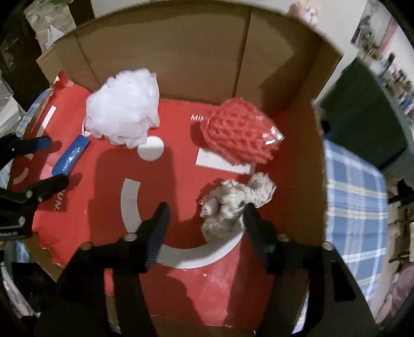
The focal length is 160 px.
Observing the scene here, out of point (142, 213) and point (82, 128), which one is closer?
point (142, 213)

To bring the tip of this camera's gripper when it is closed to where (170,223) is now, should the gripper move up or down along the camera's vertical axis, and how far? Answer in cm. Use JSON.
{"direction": "down", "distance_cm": 2.0}

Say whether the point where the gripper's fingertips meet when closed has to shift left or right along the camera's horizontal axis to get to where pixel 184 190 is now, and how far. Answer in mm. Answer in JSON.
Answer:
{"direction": "left", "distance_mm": 22}

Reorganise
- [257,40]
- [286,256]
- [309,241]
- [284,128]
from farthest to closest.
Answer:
[284,128] > [257,40] > [309,241] > [286,256]

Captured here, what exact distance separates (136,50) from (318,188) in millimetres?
219

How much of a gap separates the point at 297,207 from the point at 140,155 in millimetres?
167

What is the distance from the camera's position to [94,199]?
0.149 m

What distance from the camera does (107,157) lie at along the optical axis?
0.170 m

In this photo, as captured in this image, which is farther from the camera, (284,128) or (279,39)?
(284,128)

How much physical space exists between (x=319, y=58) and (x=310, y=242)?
0.149 m

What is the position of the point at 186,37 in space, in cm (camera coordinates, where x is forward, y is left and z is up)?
(11.7, 1.9, 12.3)

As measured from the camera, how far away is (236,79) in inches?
6.07

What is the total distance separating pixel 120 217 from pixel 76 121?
0.178 m

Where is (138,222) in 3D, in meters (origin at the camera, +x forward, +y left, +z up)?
(0.144, 0.067, -0.057)

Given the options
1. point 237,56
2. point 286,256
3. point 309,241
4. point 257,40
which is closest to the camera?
point 286,256

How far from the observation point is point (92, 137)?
18.1 centimetres

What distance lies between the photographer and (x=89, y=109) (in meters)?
0.126

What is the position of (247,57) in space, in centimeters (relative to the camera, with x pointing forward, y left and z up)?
(12.5, -4.0, 10.3)

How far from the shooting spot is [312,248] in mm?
65

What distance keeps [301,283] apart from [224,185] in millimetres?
107

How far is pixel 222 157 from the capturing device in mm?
176

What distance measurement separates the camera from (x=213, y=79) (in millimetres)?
161

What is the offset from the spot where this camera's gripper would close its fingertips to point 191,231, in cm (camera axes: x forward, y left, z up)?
(1.5, 1.5, -2.7)

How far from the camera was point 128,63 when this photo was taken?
0.152 metres

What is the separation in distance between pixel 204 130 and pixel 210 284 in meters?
0.151

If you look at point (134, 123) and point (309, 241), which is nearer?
point (309, 241)

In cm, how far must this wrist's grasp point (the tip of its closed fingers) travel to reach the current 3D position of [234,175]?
5.6
